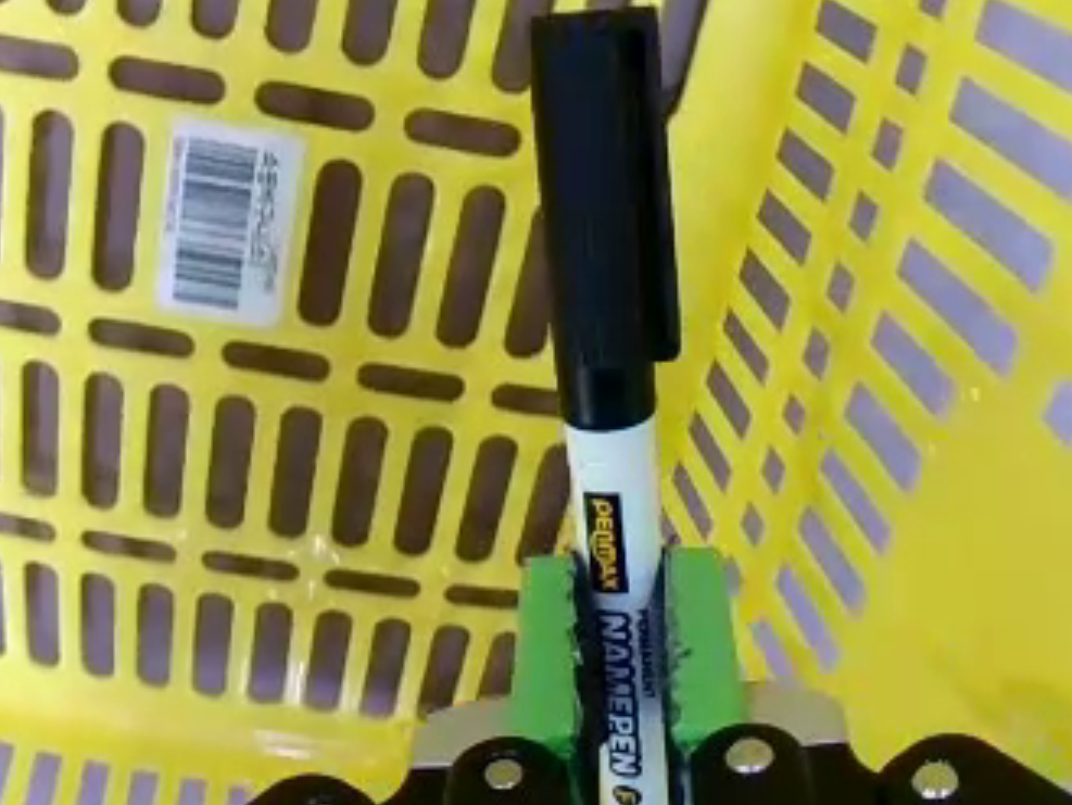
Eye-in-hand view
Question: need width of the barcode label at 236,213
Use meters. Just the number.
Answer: 0.023

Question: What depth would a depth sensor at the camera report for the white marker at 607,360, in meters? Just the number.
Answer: 0.135

